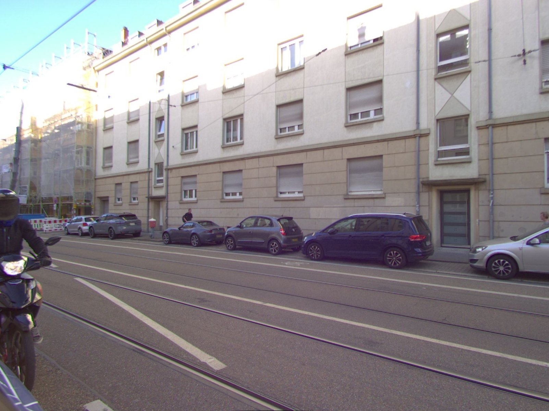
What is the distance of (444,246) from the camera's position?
44.3 feet

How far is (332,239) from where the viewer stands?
37.9 feet

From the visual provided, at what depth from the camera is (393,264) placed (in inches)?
408

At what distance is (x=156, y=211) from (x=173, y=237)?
353 inches

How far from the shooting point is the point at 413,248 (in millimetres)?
9994

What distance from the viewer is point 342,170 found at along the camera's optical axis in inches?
623

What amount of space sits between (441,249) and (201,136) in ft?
50.9

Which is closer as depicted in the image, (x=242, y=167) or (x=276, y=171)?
(x=276, y=171)

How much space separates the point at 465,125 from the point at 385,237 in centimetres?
834

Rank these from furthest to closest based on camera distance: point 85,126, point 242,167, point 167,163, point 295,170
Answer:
point 85,126
point 167,163
point 242,167
point 295,170

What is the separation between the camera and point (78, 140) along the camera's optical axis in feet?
105

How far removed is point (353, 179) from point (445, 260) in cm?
567

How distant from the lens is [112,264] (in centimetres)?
1020

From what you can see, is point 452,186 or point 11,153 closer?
point 452,186

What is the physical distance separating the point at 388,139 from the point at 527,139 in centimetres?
478

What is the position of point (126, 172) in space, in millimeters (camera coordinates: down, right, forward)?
(-2647, -12061, 27909)

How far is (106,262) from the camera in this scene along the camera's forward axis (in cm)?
1051

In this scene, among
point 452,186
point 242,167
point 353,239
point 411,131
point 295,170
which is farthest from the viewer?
point 242,167

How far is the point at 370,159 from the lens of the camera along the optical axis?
15.2m

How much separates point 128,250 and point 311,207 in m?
8.53

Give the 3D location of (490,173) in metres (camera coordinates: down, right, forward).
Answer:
(-1.11, 7.71, 12.19)

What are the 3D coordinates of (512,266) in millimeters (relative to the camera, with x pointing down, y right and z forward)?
(1487, 5930, 8527)

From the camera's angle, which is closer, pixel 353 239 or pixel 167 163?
pixel 353 239
